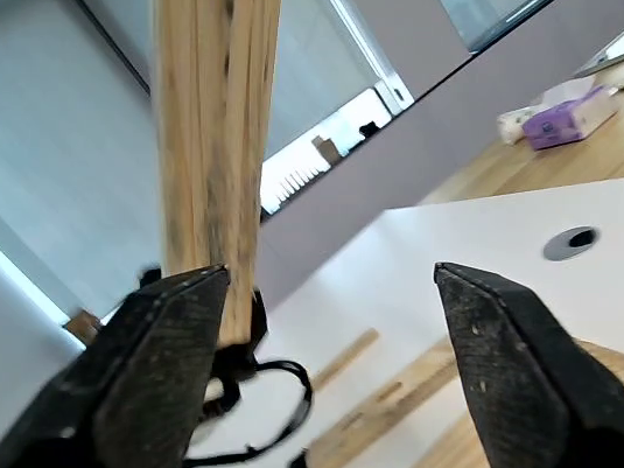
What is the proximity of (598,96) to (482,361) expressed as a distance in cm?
78.5

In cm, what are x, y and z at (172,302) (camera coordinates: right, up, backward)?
(-2.7, -1.3, -6.9)

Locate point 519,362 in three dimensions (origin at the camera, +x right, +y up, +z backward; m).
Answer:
(0.035, -0.022, -0.057)

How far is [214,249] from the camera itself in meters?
0.145

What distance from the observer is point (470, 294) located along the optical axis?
75mm

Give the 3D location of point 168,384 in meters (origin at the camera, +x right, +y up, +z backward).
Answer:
(-0.027, -0.029, -0.067)

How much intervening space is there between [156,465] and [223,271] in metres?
0.047

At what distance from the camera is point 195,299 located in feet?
0.257

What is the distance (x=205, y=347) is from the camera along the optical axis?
83 millimetres

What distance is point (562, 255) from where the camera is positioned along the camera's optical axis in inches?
14.95

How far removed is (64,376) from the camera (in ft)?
0.189

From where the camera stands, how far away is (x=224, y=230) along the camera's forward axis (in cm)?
14.5

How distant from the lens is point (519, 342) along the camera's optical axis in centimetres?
5.7

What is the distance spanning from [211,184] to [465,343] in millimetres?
105

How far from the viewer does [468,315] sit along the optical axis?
0.076 metres
